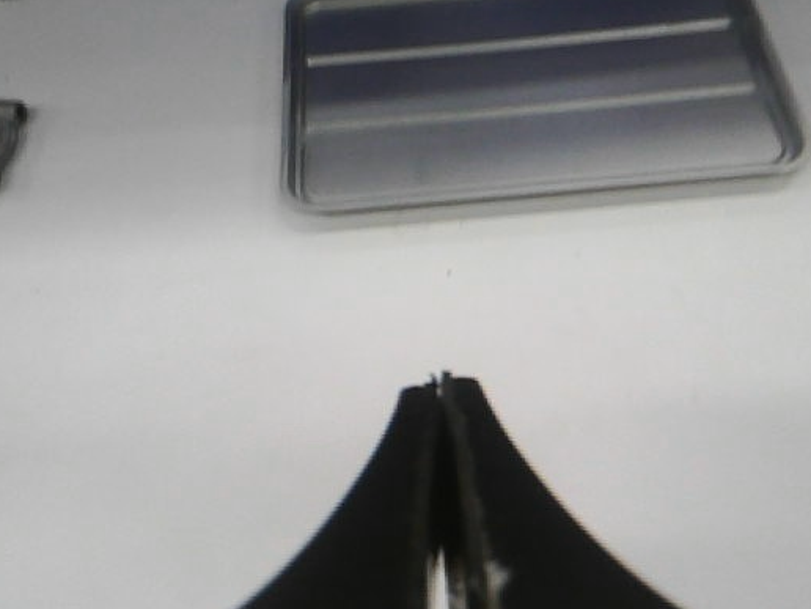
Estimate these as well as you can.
The left/right displacement of the silver metal tray at pixel (609, 73) relative to the tool tip is 8.3 cm to the right.
Measured along the approach axis, the fingertips are short of the silver metal tray at pixel (609, 73) by 28.3 cm.
Viewed through the wrist-mounted camera, the silver metal tray at pixel (609, 73) is displaced vertically from the gripper's boresight by 0.9 cm up.
